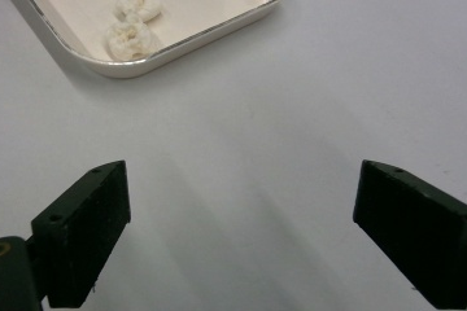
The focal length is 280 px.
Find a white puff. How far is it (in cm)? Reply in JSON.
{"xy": [132, 42], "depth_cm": 14.7}
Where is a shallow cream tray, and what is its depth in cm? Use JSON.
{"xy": [192, 22], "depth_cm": 17.4}
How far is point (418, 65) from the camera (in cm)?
20.2
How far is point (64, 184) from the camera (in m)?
0.122
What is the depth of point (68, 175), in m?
0.124
